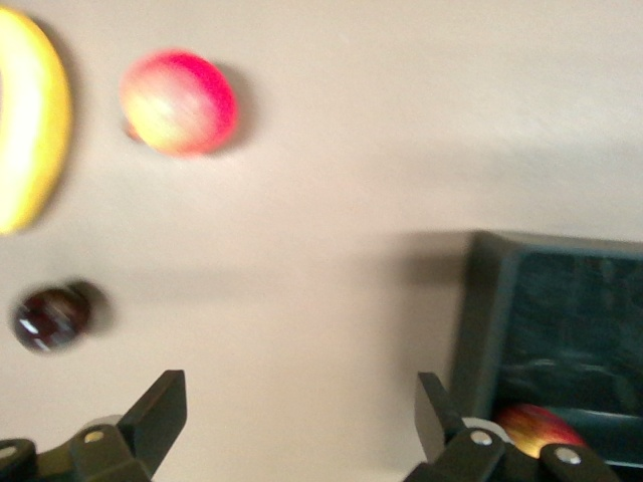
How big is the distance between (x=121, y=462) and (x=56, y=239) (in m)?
0.35

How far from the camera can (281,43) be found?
31.6cm

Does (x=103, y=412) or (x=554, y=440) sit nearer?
(x=554, y=440)

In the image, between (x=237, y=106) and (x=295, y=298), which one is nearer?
(x=237, y=106)

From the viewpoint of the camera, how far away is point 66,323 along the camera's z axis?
33.5cm

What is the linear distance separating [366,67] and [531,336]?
11.05 inches

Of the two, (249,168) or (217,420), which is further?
(217,420)

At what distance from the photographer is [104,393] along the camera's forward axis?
1.308 feet

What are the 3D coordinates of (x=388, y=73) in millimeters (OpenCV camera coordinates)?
(52, -140, 316)

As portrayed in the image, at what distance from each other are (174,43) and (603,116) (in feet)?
1.17

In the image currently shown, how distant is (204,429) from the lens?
40.1 centimetres

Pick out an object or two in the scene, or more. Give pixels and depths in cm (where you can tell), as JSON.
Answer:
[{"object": "box", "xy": [482, 321]}, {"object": "fruits", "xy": [539, 429], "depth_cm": 32.3}]

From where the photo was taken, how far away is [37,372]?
398mm

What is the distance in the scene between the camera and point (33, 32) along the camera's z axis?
30.4cm

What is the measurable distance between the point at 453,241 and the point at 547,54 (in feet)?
0.54

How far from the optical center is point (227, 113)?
0.955ft

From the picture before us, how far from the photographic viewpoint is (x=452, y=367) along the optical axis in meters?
0.36

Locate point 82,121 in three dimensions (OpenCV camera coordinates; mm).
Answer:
(-213, -110, 340)
